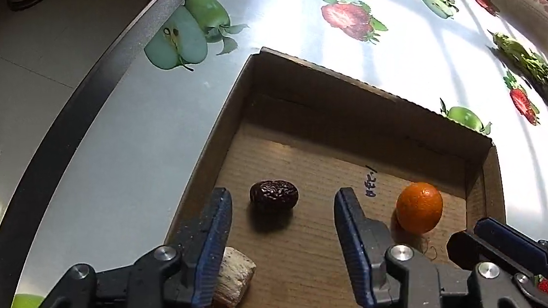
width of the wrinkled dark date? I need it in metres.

0.018 m

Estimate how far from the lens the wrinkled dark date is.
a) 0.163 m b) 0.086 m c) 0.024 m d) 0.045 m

a) 0.163 m

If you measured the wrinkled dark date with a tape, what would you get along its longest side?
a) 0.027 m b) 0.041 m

a) 0.027 m

